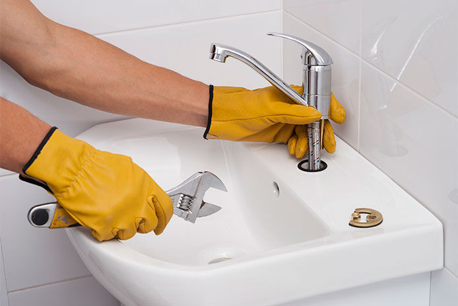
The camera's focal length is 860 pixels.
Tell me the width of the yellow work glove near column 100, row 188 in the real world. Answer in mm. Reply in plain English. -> About 103 mm across.
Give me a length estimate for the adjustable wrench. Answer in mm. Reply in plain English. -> Estimated 287 mm.
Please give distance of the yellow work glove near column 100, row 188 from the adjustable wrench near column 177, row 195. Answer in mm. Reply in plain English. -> About 150 mm apart.
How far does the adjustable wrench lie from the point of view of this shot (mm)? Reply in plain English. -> About 1252 mm.
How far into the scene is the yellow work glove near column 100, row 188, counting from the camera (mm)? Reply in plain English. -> 1137 mm or so.
